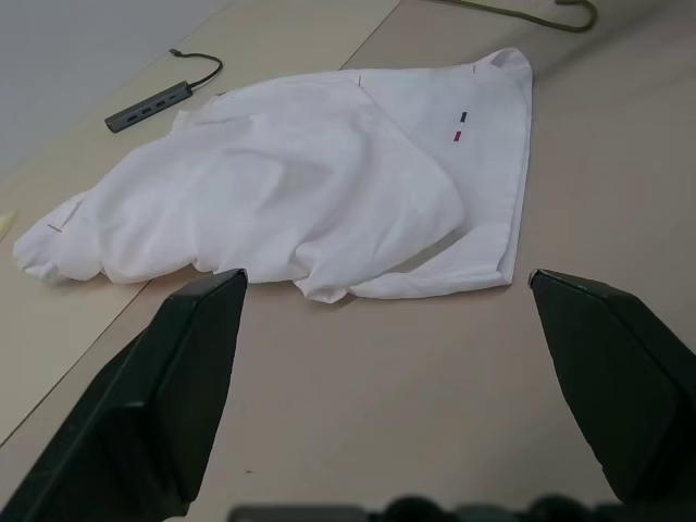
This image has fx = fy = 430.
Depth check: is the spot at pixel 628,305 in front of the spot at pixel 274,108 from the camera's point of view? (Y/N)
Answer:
Y.
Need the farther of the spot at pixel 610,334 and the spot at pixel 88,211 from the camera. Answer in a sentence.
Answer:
Between the spot at pixel 610,334 and the spot at pixel 88,211, the one lying at greater depth is the spot at pixel 88,211.
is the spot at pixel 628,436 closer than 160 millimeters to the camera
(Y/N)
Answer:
Y.
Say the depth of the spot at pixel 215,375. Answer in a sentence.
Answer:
The camera is separated from the spot at pixel 215,375 by 81 millimeters.
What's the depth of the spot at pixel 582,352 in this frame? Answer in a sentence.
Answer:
The range from the camera to the spot at pixel 582,352 is 82 millimeters.
